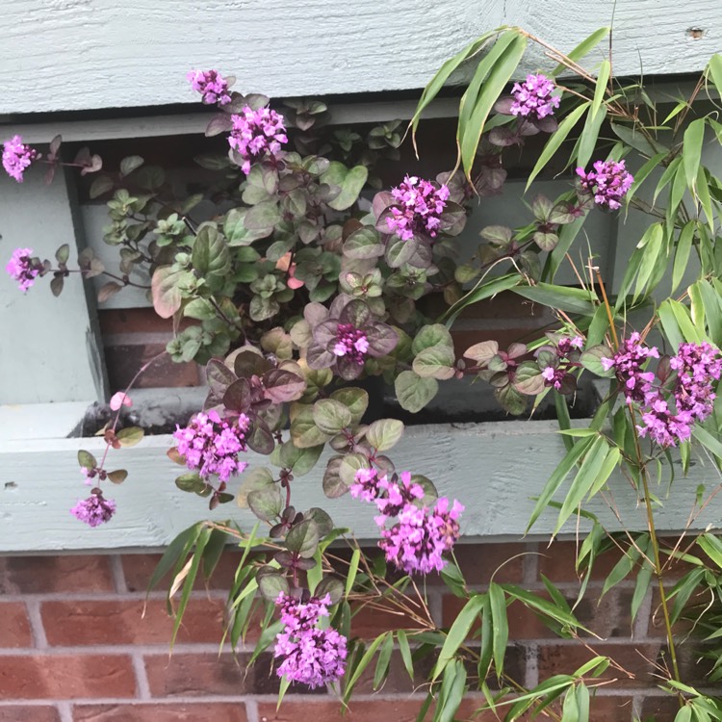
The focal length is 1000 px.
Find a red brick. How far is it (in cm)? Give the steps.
Pixel: (130, 622)
Endpoints: (43, 624), (222, 622)
Size in pixels = √((222 - 43)² + (624 - 622)²) = 179 px
Physical size ≈ 20.5 cm
Depth = focal length × physical size / size in pixels = 1000 × 20.5 / 179 = 114.5 cm
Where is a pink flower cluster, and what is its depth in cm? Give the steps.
Pixel: (411, 521)
Endpoints: (361, 469), (445, 564)
Size in pixels = √((445 - 361)² + (564 - 469)²) = 127 px
Physical size ≈ 10.0 cm
Depth = focal length × physical size / size in pixels = 1000 × 10.0 / 127 = 78.7 cm
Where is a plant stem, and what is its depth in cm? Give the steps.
Pixel: (657, 562)
Endpoints: (631, 409), (681, 707)
Size in pixels = √((681 - 631)² + (707 - 409)²) = 302 px
Physical size ≈ 28.4 cm
Depth = focal length × physical size / size in pixels = 1000 × 28.4 / 302 = 94.0 cm
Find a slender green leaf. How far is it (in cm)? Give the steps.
Pixel: (487, 94)
Endpoints: (464, 169), (516, 33)
Size in pixels = √((516 - 464)² + (169 - 33)²) = 146 px
Physical size ≈ 13.1 cm
Depth = focal length × physical size / size in pixels = 1000 × 13.1 / 146 = 89.7 cm
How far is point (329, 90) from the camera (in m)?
0.963
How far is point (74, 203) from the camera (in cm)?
106.6
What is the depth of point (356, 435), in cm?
88.9
